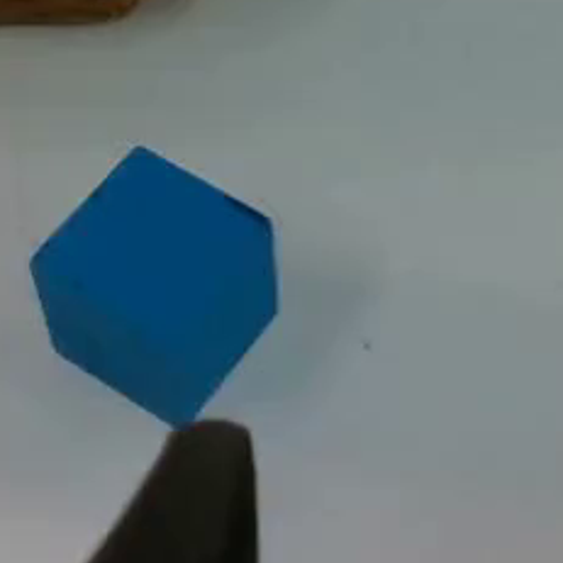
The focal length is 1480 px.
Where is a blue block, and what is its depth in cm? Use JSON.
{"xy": [157, 281], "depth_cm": 40.9}
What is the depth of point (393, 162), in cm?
48.9
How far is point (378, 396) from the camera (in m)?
0.434
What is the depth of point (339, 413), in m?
0.430
